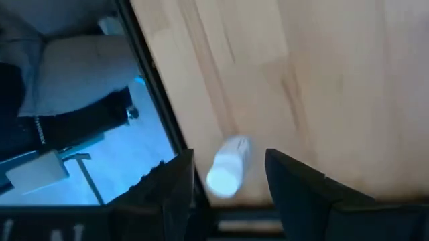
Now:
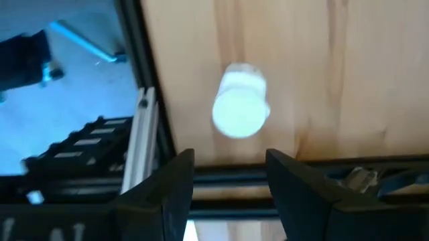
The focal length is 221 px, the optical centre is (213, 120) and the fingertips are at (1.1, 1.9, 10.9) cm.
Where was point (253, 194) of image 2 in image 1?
[265, 228]
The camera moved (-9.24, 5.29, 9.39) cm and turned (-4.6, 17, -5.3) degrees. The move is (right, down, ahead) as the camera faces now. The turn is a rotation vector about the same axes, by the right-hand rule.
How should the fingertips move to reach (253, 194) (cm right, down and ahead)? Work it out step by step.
Same point in image 1: (265, 228)
Lens distortion: small
With the camera's turn undone = (265, 228) rotated by (4.6, -17, 5.3) degrees = (189, 206)
Parallax in x = 189 - 253 = -64 px
Pixels from centre = 189 - 213 = -24 px
Depth = (focal length * move right - pixels from centre * move ahead) / parallax = (221 * (-9.24) - (-24) * 9.39) / (-64) = (-2042.04 - (-225.36)) / (-64) = -1816.68 / (-64) = 28.4 cm
Right of the camera = (x - centre x) * depth / focal length = (253 - 213) * 28.4 / 221 = 5.1 cm
Down from the camera = (y - centre y) * depth / focal length = (194 - 120) * 28.4 / 221 = 9.5 cm
From the fingertips = (right, down, depth) - fingertips = (5.1, 9.5, 28.4) - (1.1, 1.9, 10.9) = (4.0, 7.6, 17.5) cm
Between the fingers? no
